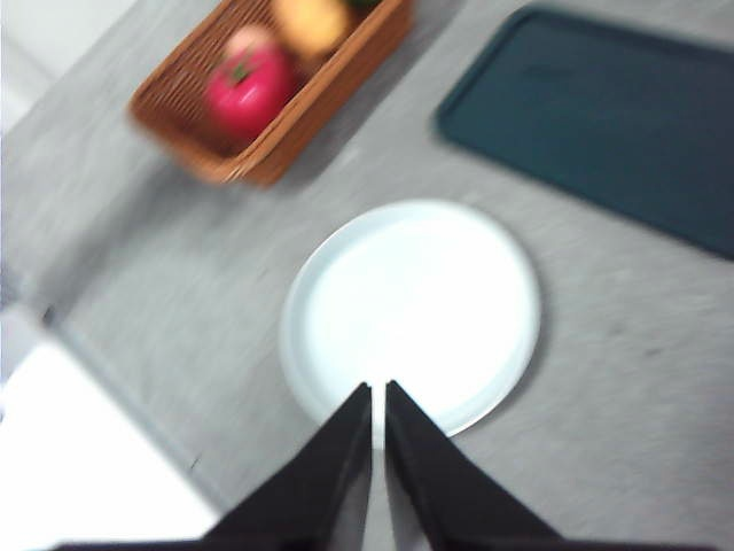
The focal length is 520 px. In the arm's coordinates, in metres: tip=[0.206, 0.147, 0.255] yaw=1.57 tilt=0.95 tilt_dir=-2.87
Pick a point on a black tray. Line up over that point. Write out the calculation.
Black tray: pixel (615, 114)
Going straight down, the gripper lands at: (511, 509)
Gap right in the image ≈ 0.116 m
Gap up in the image ≈ 0.273 m
Image right, in the arm's axes = (cos(yaw), sin(yaw)) = (cos(1.57), sin(1.57)) = (0.001, 1.000)
Image up, in the arm's axes = (-sin(yaw), cos(yaw)) = (-1.000, 0.001)
Move = gap right × image right + gap up × image up = 0.116 × (0.001, 1.000) + 0.273 × (-1.000, 0.001) = (-0.273, 0.116) m
Target = tip + move = (0.206, 0.147) + (-0.273, 0.116) = (-0.067, 0.263) m
Length of the move = √((-0.273)² + 0.116²) = 0.297 m
Lined up before the move (within 0.02 m)? 0.297 ≥ 0.02, so no
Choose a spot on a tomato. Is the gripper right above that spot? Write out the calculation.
Tomato: pixel (250, 86)
Going straight down, the gripper lands at: (511, 509)
Gap right in the image ≈ -0.175 m
Gap up in the image ≈ 0.345 m
Image right, in the arm's axes = (cos(yaw), sin(yaw)) = (cos(1.57), sin(1.57)) = (0.001, 1.000)
Image up, in the arm's axes = (-sin(yaw), cos(yaw)) = (-1.000, 0.001)
Move = gap right × image right + gap up × image up = -0.175 × (0.001, 1.000) + 0.345 × (-1.000, 0.001) = (-0.345, -0.175) m
Target = tip + move = (0.206, 0.147) + (-0.345, -0.175) = (-0.139, -0.028) m
Length of the move = √((-0.345)² + (-0.175)²) = 0.387 m
Lined up (within 0.02 m)? 0.387 ≥ 0.02, so no
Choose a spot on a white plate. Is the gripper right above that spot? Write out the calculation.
White plate: pixel (419, 297)
Going straight down, the gripper lands at: (511, 509)
Gap right in the image ≈ -0.047 m
Gap up in the image ≈ 0.144 m
Image right, in the arm's axes = (cos(yaw), sin(yaw)) = (cos(1.57), sin(1.57)) = (0.001, 1.000)
Image up, in the arm's axes = (-sin(yaw), cos(yaw)) = (-1.000, 0.001)
Move = gap right × image right + gap up × image up = -0.047 × (0.001, 1.000) + 0.144 × (-1.000, 0.001) = (-0.144, -0.047) m
Target = tip + move = (0.206, 0.147) + (-0.144, -0.047) = (0.062, 0.100) m
Length of the move = √((-0.144)² + (-0.047)²) = 0.151 m
Lined up (within 0.02 m)? 0.151 ≥ 0.02, so no
